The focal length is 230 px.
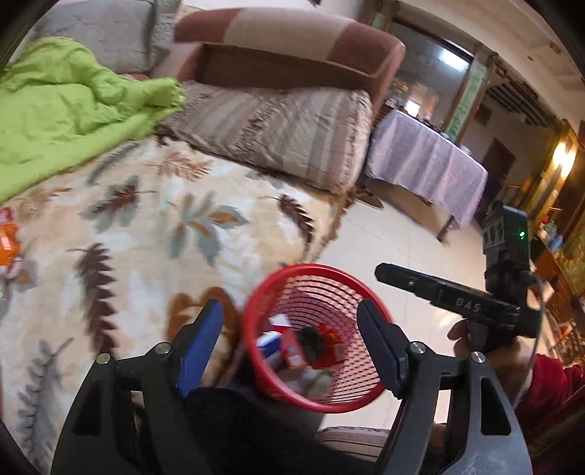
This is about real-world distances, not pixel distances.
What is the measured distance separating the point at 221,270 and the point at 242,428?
0.192 m

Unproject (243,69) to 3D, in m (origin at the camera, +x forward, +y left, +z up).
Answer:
(0.625, 0.174, 0.635)

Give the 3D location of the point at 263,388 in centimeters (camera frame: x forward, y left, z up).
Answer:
(27.2, 4.0, -20.7)

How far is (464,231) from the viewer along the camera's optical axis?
2100mm

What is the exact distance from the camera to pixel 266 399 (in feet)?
0.930

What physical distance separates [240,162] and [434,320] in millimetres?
1173

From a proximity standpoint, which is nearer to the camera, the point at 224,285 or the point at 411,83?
the point at 224,285

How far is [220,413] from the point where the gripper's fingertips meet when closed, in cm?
13.5

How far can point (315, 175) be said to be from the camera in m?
0.478

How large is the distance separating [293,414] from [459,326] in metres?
0.284

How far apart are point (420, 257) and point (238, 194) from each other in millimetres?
1356

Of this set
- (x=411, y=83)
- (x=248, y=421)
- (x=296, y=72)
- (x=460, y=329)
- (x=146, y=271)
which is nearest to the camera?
(x=248, y=421)

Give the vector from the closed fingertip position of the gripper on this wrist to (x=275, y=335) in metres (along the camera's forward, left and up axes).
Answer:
(0.131, 0.020, -0.078)

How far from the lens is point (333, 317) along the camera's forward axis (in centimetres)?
36.5

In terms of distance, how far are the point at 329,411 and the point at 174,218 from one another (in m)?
0.320

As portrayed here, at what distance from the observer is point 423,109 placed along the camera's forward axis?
2.431 metres

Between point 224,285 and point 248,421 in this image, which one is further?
point 224,285

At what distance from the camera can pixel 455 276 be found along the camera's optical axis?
1338mm

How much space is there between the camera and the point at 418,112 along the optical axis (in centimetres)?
249.4

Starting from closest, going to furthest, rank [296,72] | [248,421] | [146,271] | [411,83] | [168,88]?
1. [248,421]
2. [146,271]
3. [168,88]
4. [296,72]
5. [411,83]

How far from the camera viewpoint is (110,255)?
0.224 m

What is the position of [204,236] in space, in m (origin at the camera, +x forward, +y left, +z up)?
(0.307, 0.124, 0.010)

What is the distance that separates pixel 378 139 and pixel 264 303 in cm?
164.5

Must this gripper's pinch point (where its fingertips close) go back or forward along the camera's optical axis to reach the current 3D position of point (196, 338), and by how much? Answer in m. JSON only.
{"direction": "back", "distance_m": 0.052}

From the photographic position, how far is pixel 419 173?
4.974 ft

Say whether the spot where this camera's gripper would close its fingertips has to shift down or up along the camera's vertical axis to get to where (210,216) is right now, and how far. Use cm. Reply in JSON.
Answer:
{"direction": "up", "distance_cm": 7.8}

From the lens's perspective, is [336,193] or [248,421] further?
[336,193]
